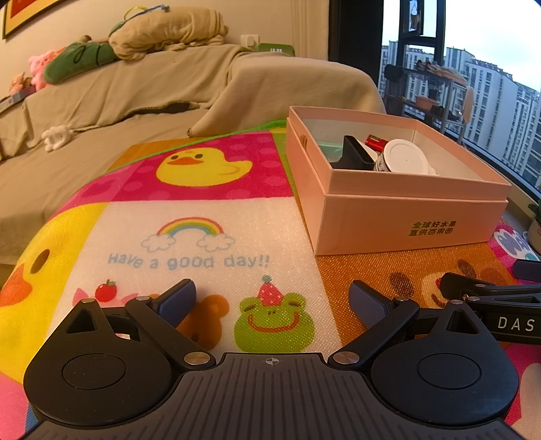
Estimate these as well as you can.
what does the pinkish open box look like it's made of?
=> it looks like leather or faux leather with stitched edges.
Compute the depth of the beige sofa located at (135, 88) in camera coordinates. In cm, please.
=> 80.4 centimetres
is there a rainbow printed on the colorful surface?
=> yes, there's one between two clouds
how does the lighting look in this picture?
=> it's bright, with what looks like daylight coming through the window on the right.
